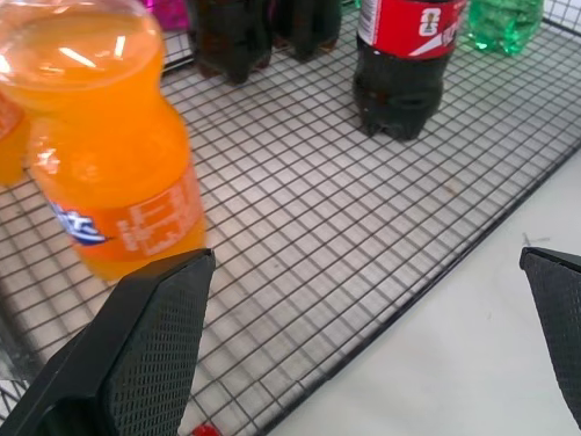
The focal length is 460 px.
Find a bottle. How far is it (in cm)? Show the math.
Pixel: (73, 48)
Opposite edges: (29, 116), (161, 65)
Size in the image = √((161 − 29)² + (116 − 65)²) = 142 px
Physical size ≈ 4.7 cm
Depth = focal length × physical size ÷ size in the image = 460 × 4.7 ÷ 142 = 15.2 cm
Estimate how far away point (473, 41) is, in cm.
39.5
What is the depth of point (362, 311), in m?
0.227
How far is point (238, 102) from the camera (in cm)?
32.8
